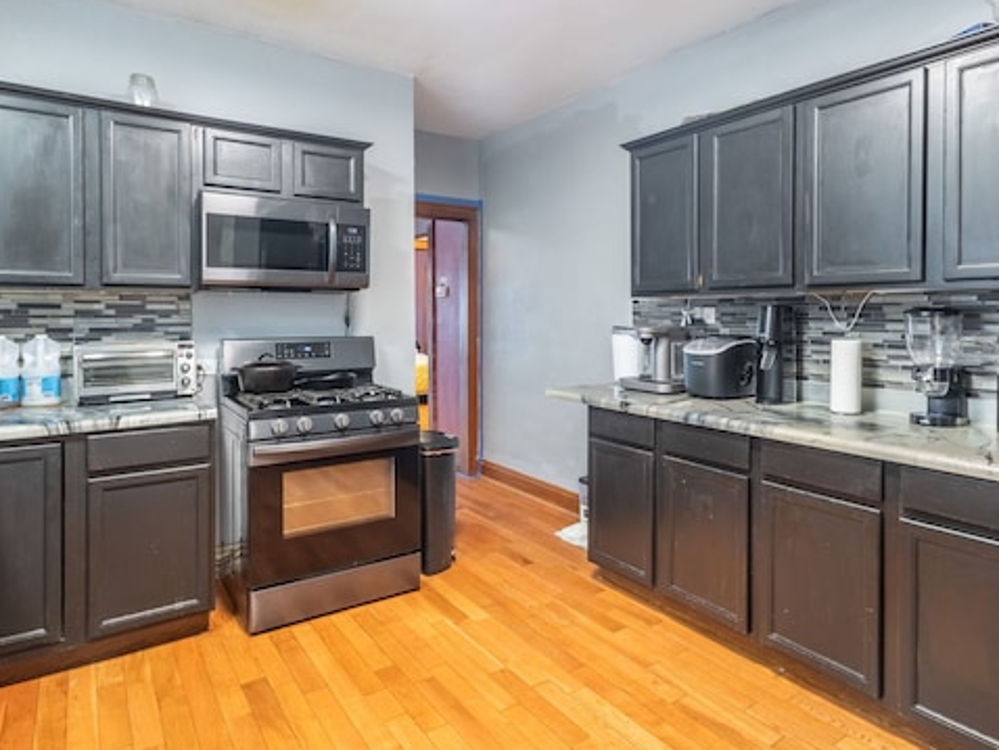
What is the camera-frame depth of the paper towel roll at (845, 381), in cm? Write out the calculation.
Edge pixels: (846, 337), (845, 414)
Real span across the view ≈ 29.7 cm
Span in the image = √((846 - 845)² + (414 - 337)²) = 77 px
Focal length ≈ 640 px
Depth = focal length · real span / span in the image = 640 · 29.7 / 77 = 246.9 cm
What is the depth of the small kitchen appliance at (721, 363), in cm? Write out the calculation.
Edge pixels: (682, 367), (757, 367)
Real span across the view ≈ 33.1 cm
Span in the image = 757 - 682 = 75 px
Depth = focal length · real span / span in the image = 640 · 33.1 / 75 = 282.5 cm
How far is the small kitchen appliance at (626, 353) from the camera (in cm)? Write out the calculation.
Edge pixels: (617, 325), (619, 381)
Real span across the view ≈ 29.7 cm
Span in the image = √((619 - 617)² + (381 - 325)²) = 56 px
Depth = focal length · real span / span in the image = 640 · 29.7 / 56 = 339.4 cm
